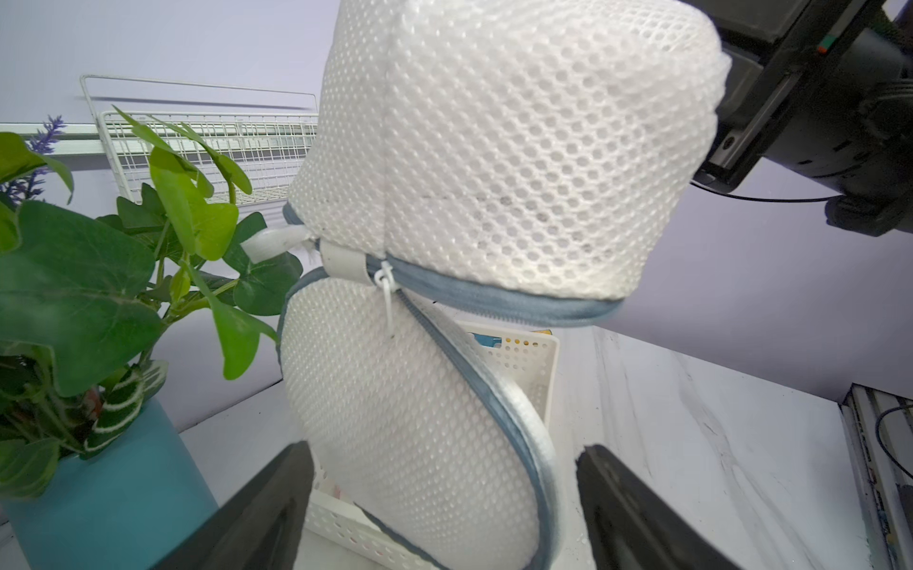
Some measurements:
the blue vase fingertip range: 23.6 cm
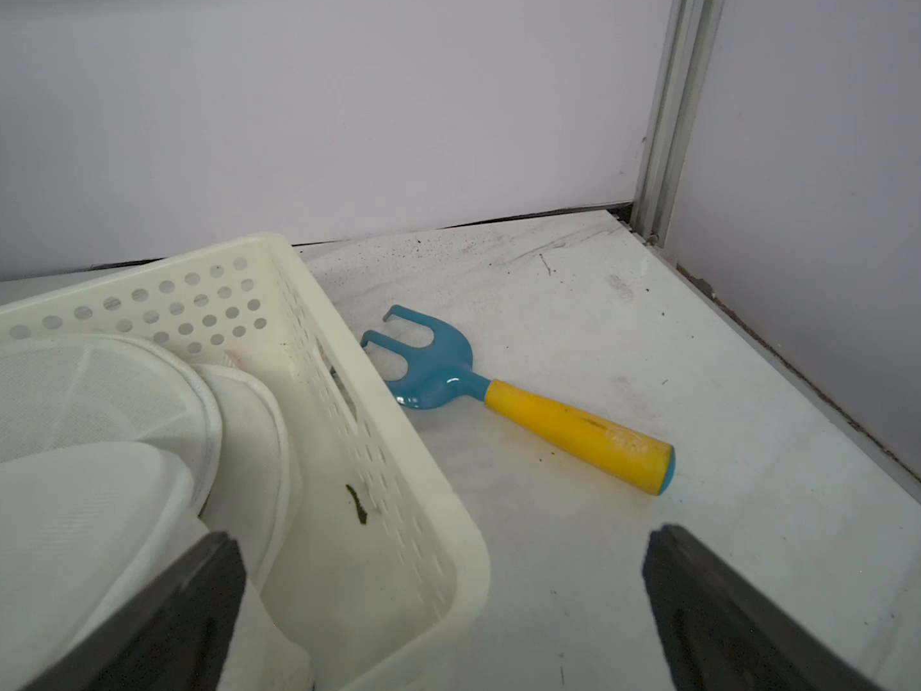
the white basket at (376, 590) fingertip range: 11.8 cm
